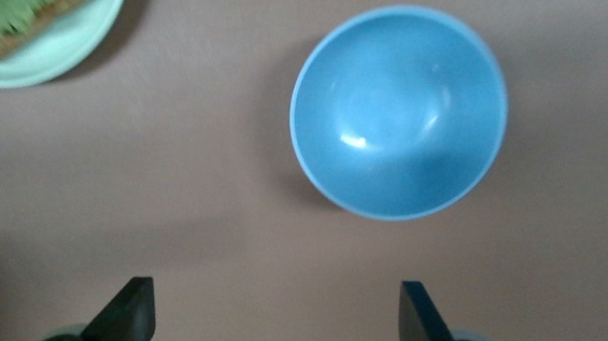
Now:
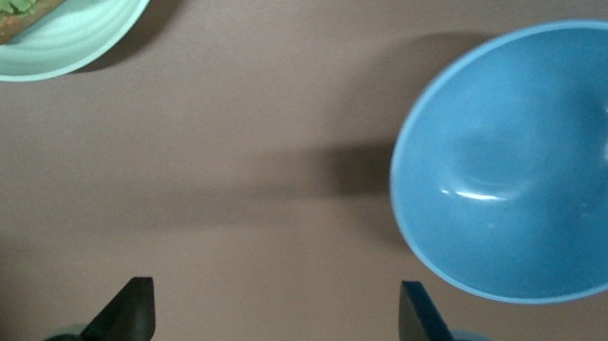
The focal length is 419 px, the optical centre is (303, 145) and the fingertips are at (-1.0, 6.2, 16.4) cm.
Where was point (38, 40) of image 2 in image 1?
[25, 56]
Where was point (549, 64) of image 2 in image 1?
[389, 42]
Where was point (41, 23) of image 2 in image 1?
[30, 44]
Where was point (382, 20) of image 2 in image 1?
[283, 27]
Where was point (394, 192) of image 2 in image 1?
[291, 137]
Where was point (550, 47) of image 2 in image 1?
[386, 30]
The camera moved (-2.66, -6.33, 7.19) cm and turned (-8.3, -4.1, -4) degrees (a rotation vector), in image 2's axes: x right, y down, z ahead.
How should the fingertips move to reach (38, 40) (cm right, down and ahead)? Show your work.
In image 1: (25, 56)
Lens distortion: small
Without the rotation = (25, 56) rotated by (8.3, 4.1, 4) degrees = (64, -23)
Shift in y = -23 − 40 = -63 px
Pixels from centre = -23 − 145 = -168 px
Depth = (focal length × move down − pixels from centre × move ahead) / shift = (419 × (-6.33) − (-168) × 7.19) / (-63) = (-2652.27 − (-1207.92)) / (-63) = -1444.35 / (-63) = 22.9 cm
Right of the camera ≈ -14.7 cm
Down from the camera ≈ -5.8 cm
From the fingertips = (right, down, depth) − fingertips = (-14.7, -5.8, 22.9) − (-1.0, 6.2, 16.4) = (-13.7, -12.0, 6.5) cm
Between the fingers? no
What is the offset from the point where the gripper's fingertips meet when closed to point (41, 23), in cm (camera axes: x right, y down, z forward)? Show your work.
In image 1: (30, 44)
Lens distortion: small
Without the rotation = (30, 44) rotated by (8.3, 4.1, 4) degrees = (69, -35)
Shift in y = -35 − 23 = -58 px
Pixels from centre = -35 − 145 = -180 px
Depth = (focal length × move down − pixels from centre × move ahead) / shift = (419 × (-6.33) − (-180) × 7.19) / (-58) = (-2652.27 − (-1294.2)) / (-58) = -1358.07 / (-58) = 23.4 cm
Right of the camera ≈ -14.8 cm
Down from the camera ≈ -6.9 cm
From the fingertips = (right, down, depth) − fingertips = (-14.8, -6.9, 23.4) − (-1.0, 6.2, 16.4) = (-13.8, -13.1, 7.0) cm
Between the fingers? no
